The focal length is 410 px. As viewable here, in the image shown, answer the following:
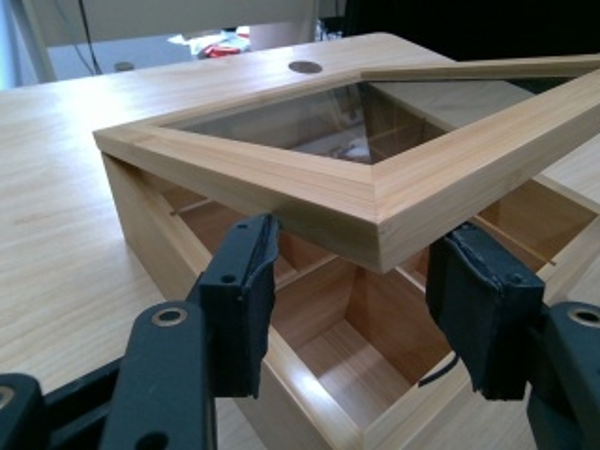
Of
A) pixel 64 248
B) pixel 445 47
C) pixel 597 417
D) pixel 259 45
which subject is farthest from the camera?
pixel 259 45

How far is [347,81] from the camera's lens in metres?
0.345

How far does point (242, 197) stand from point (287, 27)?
221.4cm

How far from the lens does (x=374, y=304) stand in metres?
0.221

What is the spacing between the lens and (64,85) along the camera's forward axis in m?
0.484

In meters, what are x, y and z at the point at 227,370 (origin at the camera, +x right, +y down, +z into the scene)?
(-0.013, 0.027, 0.076)

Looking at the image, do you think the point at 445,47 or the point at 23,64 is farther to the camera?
the point at 23,64

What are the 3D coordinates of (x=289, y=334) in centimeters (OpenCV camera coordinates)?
(-0.5, 5.8, 21.7)

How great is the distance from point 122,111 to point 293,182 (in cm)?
40.8

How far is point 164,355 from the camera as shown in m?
0.060

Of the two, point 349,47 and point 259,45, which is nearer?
point 349,47

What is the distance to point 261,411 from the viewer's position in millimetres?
184

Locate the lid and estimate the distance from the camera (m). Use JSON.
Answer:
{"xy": [323, 188], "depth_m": 0.097}

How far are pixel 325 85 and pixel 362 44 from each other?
0.407 metres

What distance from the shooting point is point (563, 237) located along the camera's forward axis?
260 millimetres

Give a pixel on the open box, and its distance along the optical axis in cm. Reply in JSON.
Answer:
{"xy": [368, 338], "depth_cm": 23.9}

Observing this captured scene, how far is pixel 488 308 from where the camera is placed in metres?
0.071

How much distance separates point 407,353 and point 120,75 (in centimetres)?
48.6

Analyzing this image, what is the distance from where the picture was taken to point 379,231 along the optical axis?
76 millimetres
